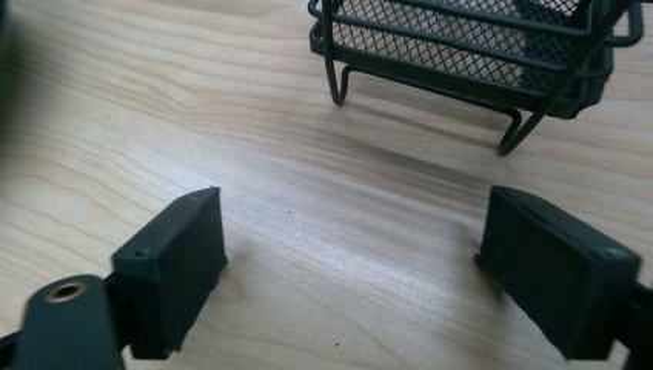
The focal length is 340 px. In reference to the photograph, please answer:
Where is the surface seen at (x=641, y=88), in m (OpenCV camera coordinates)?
(0.126, -0.038, 0.132)

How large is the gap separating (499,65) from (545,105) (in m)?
0.022

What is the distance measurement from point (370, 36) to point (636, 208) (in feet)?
0.337

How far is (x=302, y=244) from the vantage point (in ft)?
0.347

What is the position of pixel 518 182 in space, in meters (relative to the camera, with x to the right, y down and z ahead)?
(0.066, -0.001, 0.113)

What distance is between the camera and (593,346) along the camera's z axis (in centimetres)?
6.1

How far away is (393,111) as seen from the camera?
0.429 ft

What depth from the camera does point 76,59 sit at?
0.154 m

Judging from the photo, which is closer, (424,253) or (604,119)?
(424,253)

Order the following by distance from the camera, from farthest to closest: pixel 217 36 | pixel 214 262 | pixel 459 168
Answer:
pixel 217 36 → pixel 459 168 → pixel 214 262

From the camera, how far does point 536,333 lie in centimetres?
9.0

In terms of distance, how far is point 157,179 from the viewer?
0.393 feet

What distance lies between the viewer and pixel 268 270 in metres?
0.102

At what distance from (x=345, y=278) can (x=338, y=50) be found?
6.9 centimetres

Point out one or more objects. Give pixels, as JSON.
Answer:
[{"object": "black wire-mesh cutlery basket", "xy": [470, 45]}]

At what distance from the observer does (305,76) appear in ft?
0.467

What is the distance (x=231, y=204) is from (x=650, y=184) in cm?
14.1

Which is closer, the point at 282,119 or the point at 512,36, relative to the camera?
the point at 512,36
